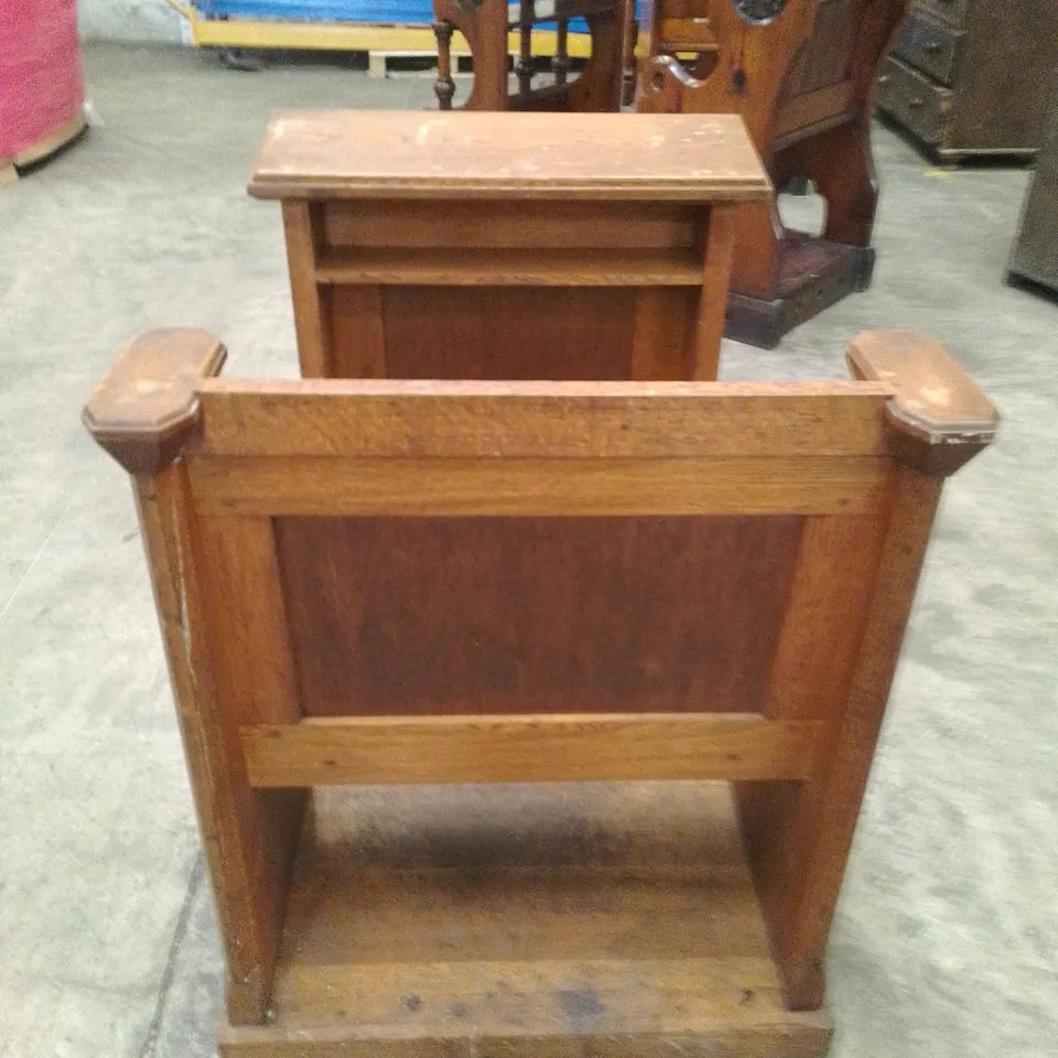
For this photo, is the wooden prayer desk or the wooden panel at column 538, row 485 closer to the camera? the wooden panel
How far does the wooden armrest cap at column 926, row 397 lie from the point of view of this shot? 1.33m
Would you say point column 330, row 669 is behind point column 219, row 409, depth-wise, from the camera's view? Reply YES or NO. YES
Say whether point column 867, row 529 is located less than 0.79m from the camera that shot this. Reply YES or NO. NO
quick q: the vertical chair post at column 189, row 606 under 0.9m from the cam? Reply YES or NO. NO
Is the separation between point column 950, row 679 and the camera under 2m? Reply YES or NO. NO
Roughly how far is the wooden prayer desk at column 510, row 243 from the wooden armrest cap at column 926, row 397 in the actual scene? 0.87m
